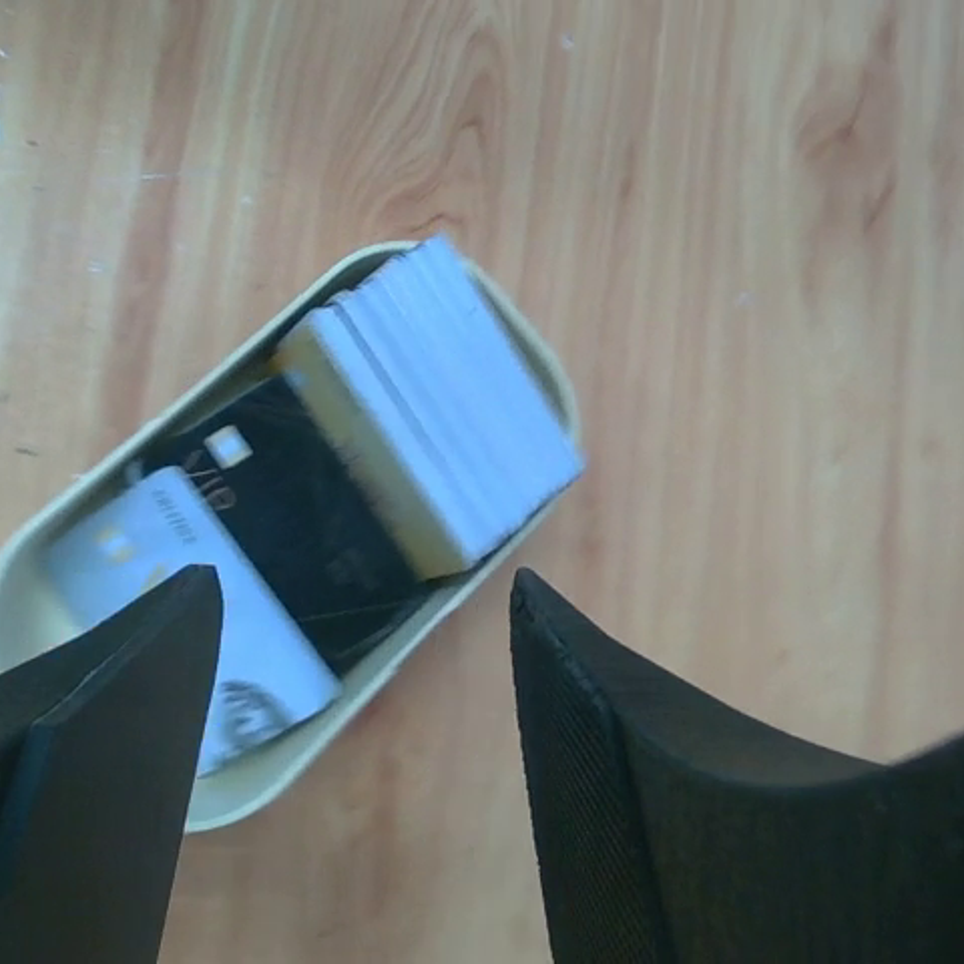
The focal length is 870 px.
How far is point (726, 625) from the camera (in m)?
0.34
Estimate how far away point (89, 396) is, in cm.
27.9
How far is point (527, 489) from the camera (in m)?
0.26
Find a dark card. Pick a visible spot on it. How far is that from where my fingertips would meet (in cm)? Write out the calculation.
Where the fingertips would meet: at (355, 590), depth ≈ 14.9 cm
Dark card: at (258, 460), depth ≈ 26.6 cm
Forward = object depth - fingertip depth = 26.6 - 14.9 = 11.7 cm
Right of the fingertips ≈ -3.5 cm
Down from the fingertips ≈ -2.4 cm
Straight-line distance = sqrt(forward^2 + right^2 + down^2) = sqrt(11.7^2 + (-3.5)^2 + (-2.4)^2) = 12.4 cm
